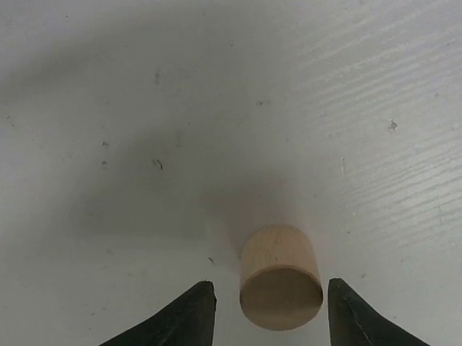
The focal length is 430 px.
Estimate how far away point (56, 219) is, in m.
0.162
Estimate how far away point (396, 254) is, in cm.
17.9
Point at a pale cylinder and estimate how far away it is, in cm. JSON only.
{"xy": [280, 276], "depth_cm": 14.4}
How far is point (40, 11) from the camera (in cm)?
13.0
